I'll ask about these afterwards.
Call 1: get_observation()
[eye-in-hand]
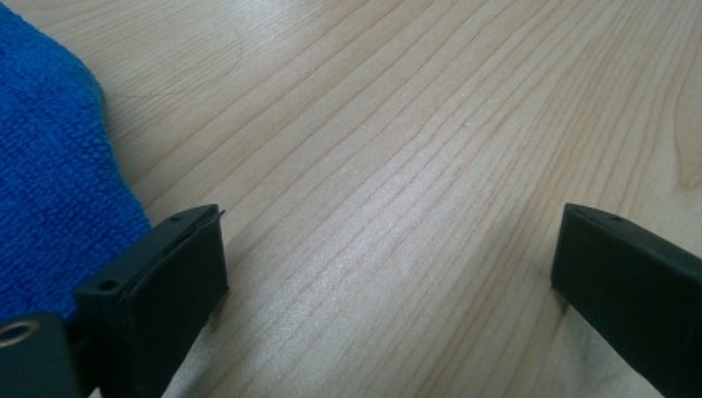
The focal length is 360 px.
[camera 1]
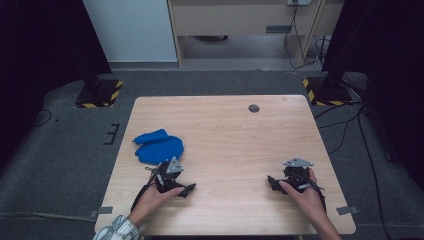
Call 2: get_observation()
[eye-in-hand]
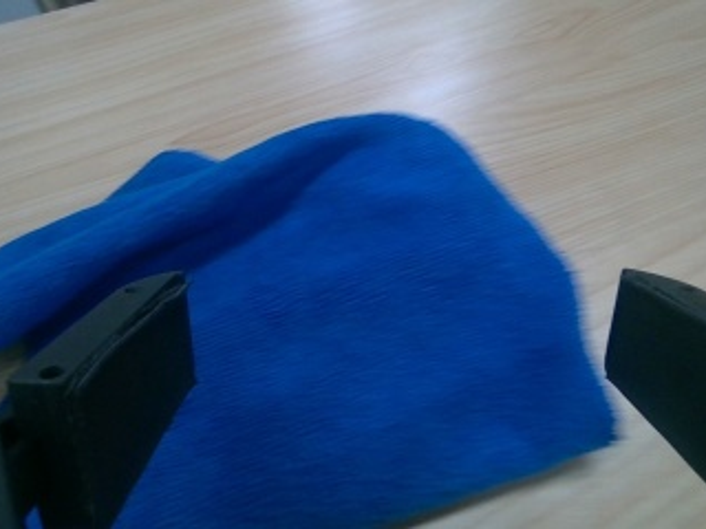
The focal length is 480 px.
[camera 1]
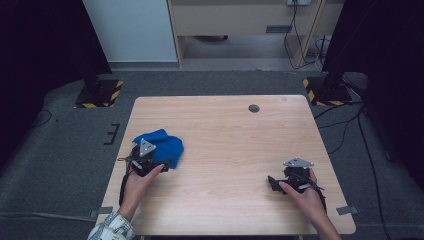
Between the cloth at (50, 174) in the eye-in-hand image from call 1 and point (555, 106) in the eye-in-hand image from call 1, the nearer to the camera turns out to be the cloth at (50, 174) in the eye-in-hand image from call 1.
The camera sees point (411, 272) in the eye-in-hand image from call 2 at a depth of seventeen centimetres.
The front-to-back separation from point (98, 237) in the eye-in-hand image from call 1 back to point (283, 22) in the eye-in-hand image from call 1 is six centimetres.
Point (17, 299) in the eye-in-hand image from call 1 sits eight centimetres from the camera.
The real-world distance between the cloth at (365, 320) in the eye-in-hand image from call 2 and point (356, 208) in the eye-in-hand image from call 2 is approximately five centimetres.
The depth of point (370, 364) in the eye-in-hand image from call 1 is nine centimetres.
